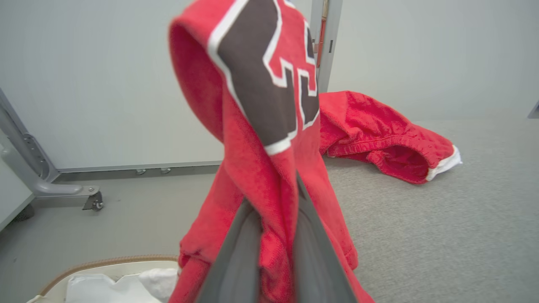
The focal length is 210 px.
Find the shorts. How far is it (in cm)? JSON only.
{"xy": [379, 135], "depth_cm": 30.8}
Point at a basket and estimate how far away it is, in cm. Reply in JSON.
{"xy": [105, 263], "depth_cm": 39.8}
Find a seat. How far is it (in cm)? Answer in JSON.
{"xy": [442, 231], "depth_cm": 22.5}
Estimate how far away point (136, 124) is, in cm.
68.7
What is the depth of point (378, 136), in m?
0.309
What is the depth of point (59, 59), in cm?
55.5
